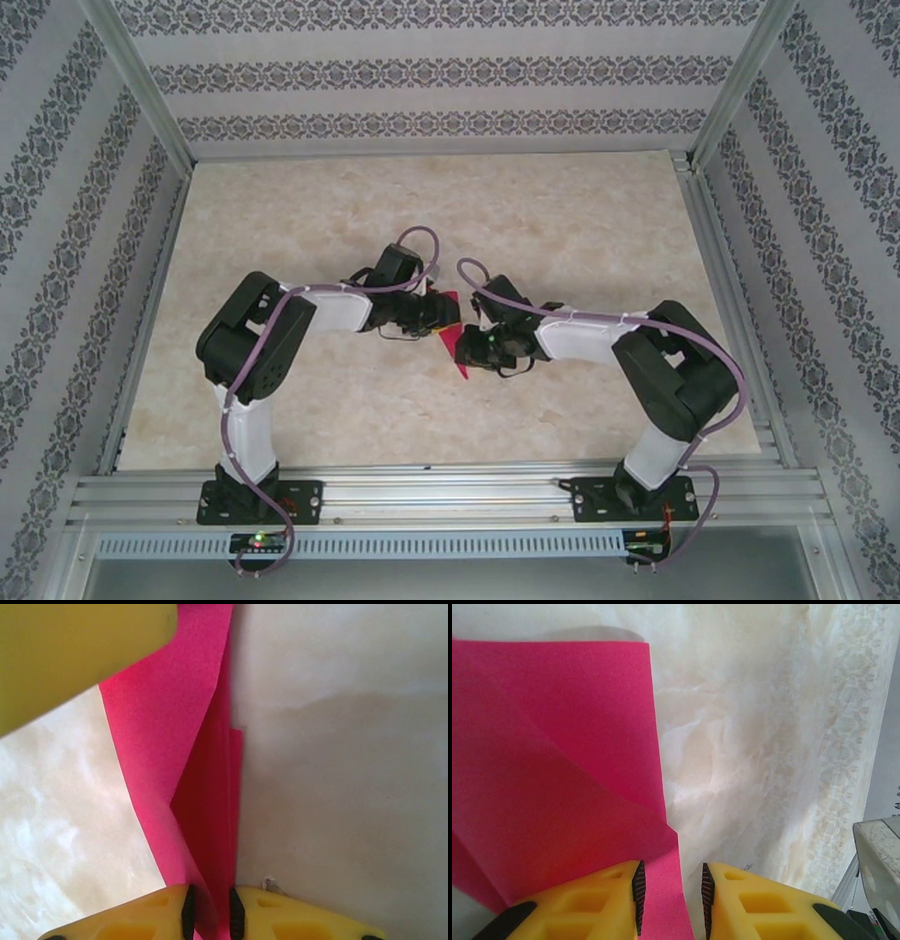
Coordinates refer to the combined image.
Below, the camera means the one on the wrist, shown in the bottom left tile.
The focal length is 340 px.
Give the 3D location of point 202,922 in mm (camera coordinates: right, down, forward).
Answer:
(-6, 43, 95)

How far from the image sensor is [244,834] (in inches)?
3.38

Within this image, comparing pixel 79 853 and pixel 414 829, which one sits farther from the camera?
pixel 79 853

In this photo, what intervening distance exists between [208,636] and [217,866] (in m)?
0.057

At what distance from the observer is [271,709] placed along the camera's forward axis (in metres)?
0.075

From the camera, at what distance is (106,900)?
0.122 metres

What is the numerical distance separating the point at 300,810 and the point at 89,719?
0.069 meters

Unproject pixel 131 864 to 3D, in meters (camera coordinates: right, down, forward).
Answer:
(-0.030, 0.030, 0.110)

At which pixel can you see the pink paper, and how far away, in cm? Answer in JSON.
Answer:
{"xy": [196, 778], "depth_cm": 8.5}

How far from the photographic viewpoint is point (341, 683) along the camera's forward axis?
2.62 inches

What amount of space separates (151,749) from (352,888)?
59 mm

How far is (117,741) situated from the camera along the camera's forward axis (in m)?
0.095

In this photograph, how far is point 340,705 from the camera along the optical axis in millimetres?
68

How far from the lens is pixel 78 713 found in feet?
0.345

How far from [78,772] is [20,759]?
34 mm

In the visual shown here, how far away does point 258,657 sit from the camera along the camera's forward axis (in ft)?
0.240

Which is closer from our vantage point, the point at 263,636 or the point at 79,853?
the point at 263,636
